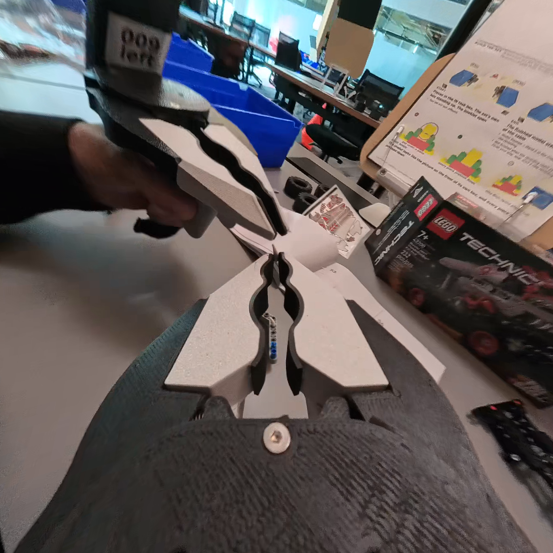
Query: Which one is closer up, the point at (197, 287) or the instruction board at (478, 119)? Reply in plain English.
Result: In this photo, of the point at (197, 287) and the instruction board at (478, 119), the one closer to the camera is the point at (197, 287).
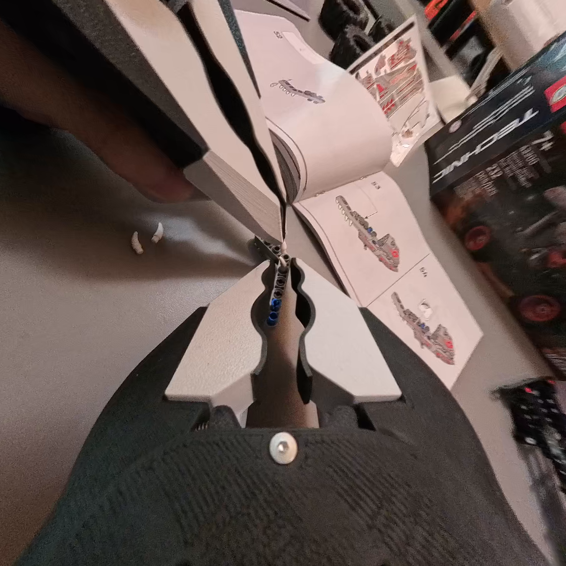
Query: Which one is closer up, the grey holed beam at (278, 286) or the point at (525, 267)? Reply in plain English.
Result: In this photo, of the grey holed beam at (278, 286) and the point at (525, 267), the one closer to the camera is the grey holed beam at (278, 286).
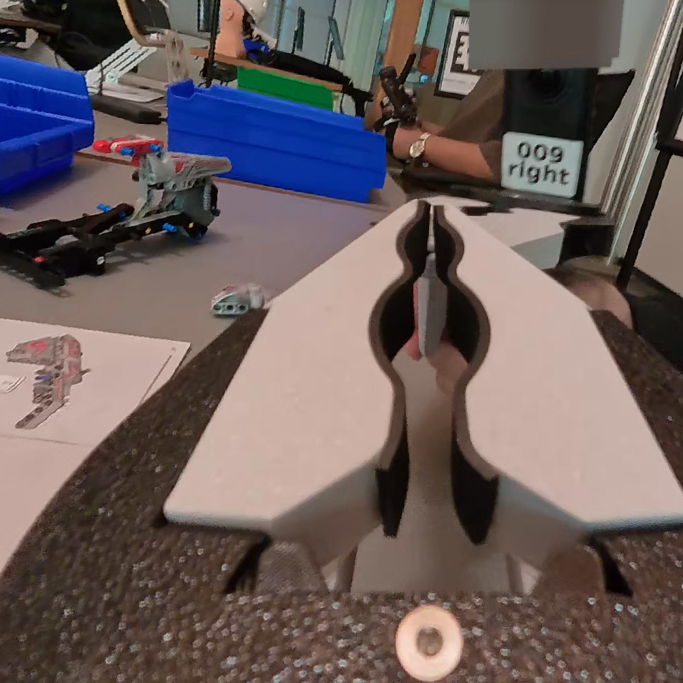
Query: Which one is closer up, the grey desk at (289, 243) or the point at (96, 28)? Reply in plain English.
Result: In this photo, of the grey desk at (289, 243) and the point at (96, 28), the one closer to the camera is the grey desk at (289, 243).
